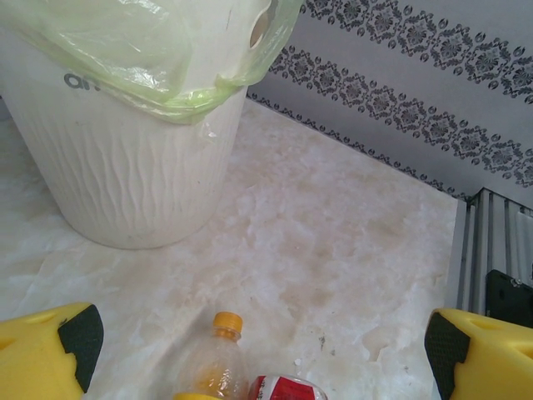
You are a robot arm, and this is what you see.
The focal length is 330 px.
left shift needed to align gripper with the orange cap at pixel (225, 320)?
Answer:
Yes.
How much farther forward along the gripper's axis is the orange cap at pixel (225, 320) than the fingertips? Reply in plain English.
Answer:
For the fingertips to be even with the orange cap at pixel (225, 320), the arm must advance 17 centimeters.
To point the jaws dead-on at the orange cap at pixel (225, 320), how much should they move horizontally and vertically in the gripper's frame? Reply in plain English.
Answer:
The in-plane displacement from the gripper axis to the orange cap at pixel (225, 320) amounts to 4 centimeters to the left and 18 centimeters down.
